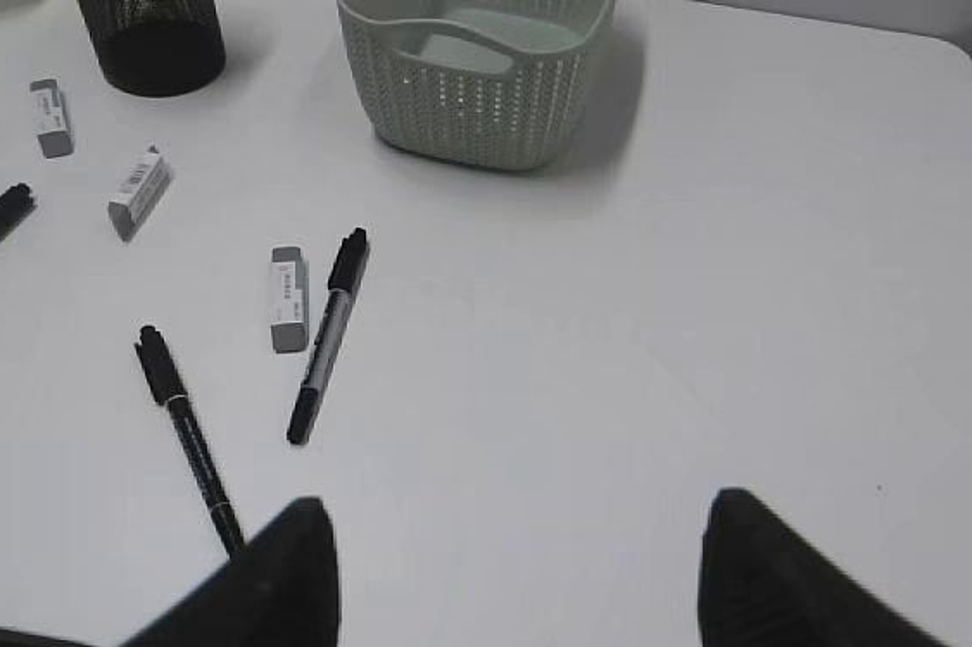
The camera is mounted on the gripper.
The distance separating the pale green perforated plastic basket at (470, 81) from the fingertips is 38.6 centimetres.
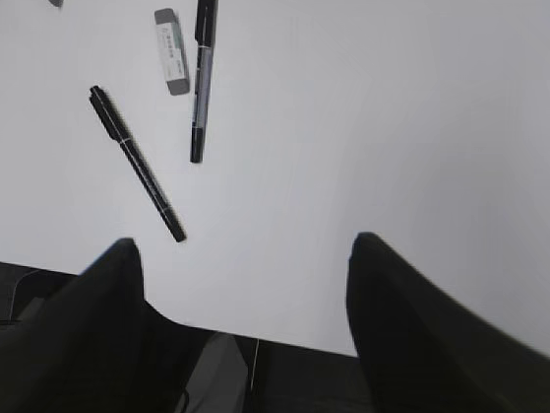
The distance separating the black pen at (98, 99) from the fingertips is 29.4 centimetres.
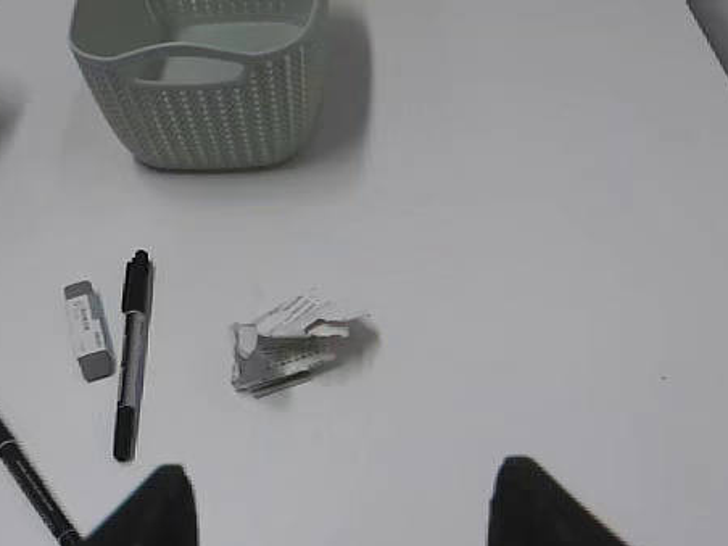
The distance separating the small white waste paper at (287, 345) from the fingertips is 29.1 centimetres.
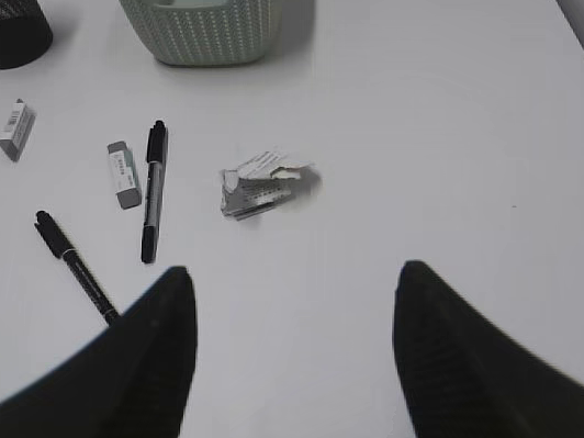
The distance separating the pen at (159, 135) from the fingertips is 36.3 centimetres.
